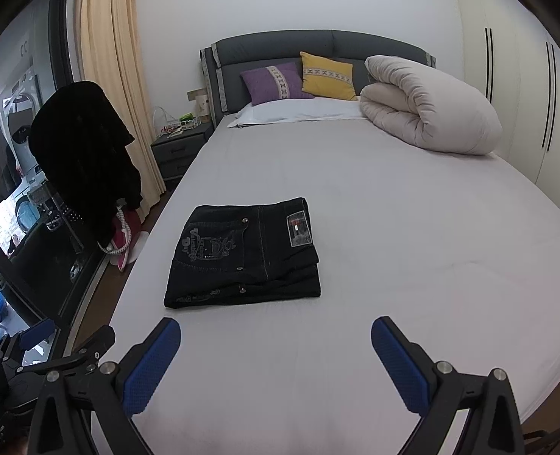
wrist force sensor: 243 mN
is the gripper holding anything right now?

no, it's empty

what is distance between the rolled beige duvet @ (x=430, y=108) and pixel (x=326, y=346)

37.3in.

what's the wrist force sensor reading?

243 mN

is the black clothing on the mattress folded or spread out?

it's folded into a roughly square shape.

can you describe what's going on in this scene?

it's a bedroom seen from above a big bed with a pale sheet, a dark headboard and a few pillows at the far end. a black garment lies on the mattress and a thick, light-coloured duvet is bundled up on the right. there's a beige curtain, a dark nightstand and some dark furniture with black fabric draped near it on the left, and white cupboards on the right.

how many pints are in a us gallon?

there are 8 us pints in a us gallon.

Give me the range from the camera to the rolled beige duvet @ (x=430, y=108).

28.2in.

